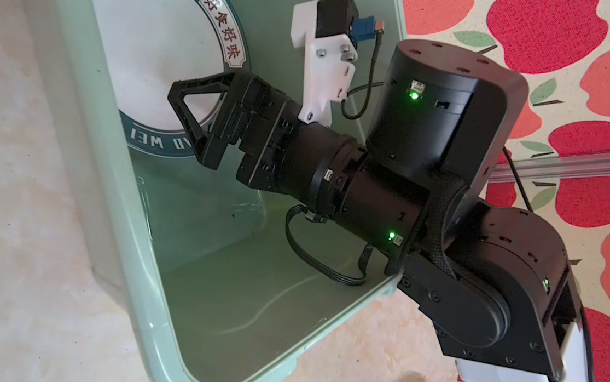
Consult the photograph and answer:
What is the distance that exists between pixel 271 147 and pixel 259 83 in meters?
0.04

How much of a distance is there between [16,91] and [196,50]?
0.507ft

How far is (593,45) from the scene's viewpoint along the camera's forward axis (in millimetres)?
630

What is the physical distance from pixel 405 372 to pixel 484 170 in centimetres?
52.5

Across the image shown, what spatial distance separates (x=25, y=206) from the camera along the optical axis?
0.874 feet

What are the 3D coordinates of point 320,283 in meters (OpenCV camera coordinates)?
(0.010, 0.065, 0.282)

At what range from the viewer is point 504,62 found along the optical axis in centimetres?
69.0

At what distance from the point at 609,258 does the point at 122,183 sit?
91.8 cm

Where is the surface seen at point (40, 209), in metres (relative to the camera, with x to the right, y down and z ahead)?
(-0.217, 0.014, 0.274)

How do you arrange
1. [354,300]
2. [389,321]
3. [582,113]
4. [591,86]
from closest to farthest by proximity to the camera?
[354,300]
[389,321]
[591,86]
[582,113]

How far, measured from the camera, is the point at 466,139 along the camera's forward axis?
21.3cm

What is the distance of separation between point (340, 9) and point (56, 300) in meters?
0.31

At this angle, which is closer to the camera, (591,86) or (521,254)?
(521,254)

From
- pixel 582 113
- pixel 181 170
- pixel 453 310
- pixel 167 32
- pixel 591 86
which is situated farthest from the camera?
pixel 582 113

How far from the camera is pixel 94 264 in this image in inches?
11.63

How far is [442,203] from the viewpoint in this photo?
218 mm

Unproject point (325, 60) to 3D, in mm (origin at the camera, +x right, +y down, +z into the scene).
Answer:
(13, -93, 286)

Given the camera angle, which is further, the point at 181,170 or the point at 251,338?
the point at 181,170

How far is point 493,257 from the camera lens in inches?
8.54

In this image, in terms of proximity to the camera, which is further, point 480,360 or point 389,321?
point 389,321

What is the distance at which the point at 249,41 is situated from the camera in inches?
15.83

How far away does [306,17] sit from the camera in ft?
0.94

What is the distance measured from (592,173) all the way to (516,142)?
151mm
